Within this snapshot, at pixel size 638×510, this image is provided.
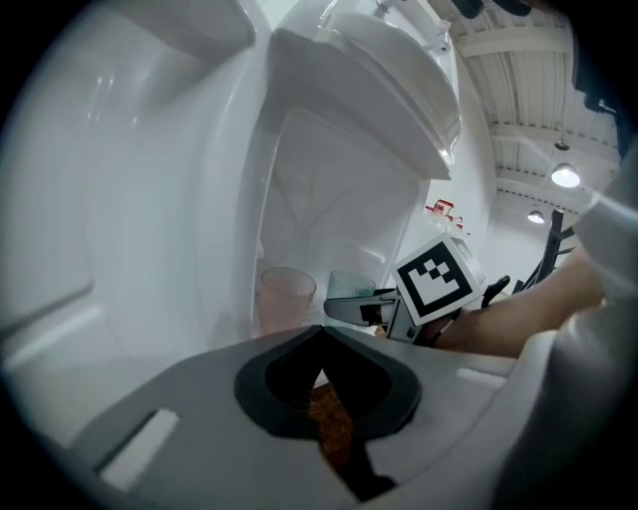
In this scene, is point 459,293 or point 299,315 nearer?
point 459,293

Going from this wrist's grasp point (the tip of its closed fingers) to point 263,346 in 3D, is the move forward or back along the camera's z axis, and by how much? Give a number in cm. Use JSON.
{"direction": "back", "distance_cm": 4.0}

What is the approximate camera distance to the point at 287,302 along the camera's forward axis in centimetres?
17.6

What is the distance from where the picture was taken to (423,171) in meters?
0.194

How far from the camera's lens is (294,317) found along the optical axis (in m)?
0.193

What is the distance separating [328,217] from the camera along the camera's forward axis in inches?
12.90

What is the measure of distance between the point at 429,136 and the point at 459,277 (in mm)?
158

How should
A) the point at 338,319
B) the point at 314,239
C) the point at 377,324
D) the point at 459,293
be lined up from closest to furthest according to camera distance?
the point at 459,293, the point at 377,324, the point at 338,319, the point at 314,239

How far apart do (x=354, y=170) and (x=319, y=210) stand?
111 mm

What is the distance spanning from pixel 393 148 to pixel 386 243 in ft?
0.521

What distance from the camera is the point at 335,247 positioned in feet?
1.185

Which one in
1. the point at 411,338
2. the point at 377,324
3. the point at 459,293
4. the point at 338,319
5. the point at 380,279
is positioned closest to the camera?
the point at 459,293

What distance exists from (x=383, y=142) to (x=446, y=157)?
10.2 centimetres

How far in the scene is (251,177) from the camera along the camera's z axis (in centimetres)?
9.6

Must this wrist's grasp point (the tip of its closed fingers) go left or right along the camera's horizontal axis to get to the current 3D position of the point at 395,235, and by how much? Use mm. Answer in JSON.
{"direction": "right", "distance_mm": 123}

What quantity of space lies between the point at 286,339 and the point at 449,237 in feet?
0.477

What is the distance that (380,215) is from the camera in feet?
0.896

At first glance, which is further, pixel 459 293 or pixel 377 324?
pixel 377 324

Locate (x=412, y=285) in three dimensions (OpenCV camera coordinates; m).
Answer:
(0.082, 0.028, 0.122)

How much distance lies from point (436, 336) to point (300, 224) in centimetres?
28.1

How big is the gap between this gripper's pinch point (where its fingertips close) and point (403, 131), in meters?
0.208

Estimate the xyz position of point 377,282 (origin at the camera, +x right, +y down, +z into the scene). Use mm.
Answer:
(108, 54, 277)

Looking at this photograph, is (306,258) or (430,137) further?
(306,258)

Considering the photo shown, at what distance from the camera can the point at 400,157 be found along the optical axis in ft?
0.569

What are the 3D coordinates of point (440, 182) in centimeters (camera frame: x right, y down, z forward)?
(92.7, -56.2, 92.5)

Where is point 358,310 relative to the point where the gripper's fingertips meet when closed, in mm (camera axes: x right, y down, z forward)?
(37, 14, 62)

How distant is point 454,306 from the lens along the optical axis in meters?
0.091
